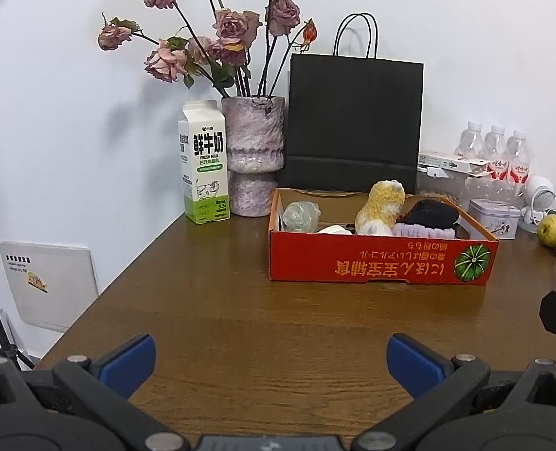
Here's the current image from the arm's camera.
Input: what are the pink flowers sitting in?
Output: a marbled pinkish vase
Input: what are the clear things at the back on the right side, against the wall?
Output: plastic bottles
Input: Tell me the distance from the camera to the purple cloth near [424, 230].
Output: 50.0 cm
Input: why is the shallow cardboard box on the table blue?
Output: the cardboard box is actually red on the outside, not blue.
